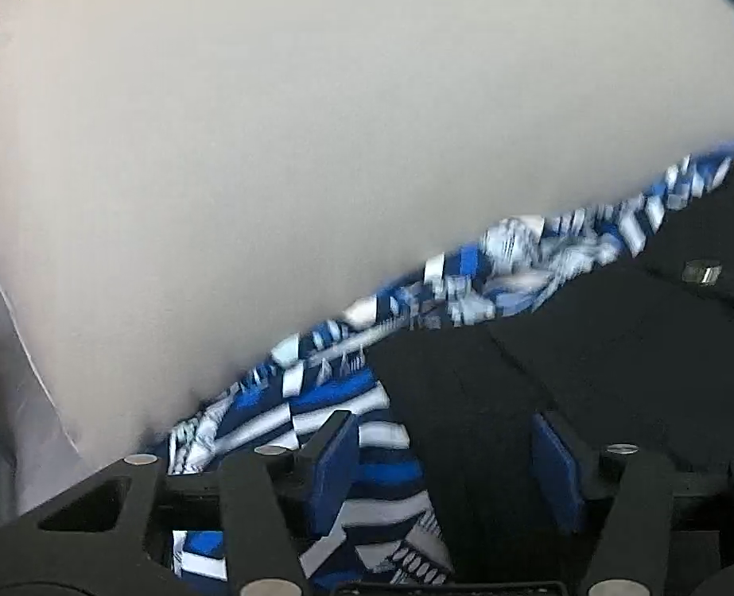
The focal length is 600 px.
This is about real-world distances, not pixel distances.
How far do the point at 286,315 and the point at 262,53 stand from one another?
0.107 meters

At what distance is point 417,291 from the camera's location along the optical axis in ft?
0.801

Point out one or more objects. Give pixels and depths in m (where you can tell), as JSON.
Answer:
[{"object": "metal clasp", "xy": [700, 273]}, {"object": "blue-and-white patterned cloth", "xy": [373, 335], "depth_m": 0.235}]

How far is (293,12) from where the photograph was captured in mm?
238

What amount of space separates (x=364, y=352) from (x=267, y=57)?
0.411 ft

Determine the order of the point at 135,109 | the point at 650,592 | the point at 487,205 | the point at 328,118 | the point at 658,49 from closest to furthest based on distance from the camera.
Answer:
the point at 650,592 < the point at 135,109 < the point at 328,118 < the point at 487,205 < the point at 658,49

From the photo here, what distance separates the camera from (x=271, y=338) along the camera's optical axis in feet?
0.737

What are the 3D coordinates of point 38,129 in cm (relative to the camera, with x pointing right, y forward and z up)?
(-12.7, 19.5, 6.2)

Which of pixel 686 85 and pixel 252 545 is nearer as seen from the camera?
pixel 252 545

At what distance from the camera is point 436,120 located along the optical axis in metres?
0.252

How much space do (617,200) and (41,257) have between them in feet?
0.942

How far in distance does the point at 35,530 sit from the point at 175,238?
0.146 m

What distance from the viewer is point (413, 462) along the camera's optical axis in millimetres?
189

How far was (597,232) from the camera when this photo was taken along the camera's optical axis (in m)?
0.288

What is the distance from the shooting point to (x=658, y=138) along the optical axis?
1.048ft

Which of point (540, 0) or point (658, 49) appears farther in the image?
point (658, 49)

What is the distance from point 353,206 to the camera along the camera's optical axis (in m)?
0.234

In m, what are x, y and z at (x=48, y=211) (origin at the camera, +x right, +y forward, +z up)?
(-0.117, 0.193, 0.030)
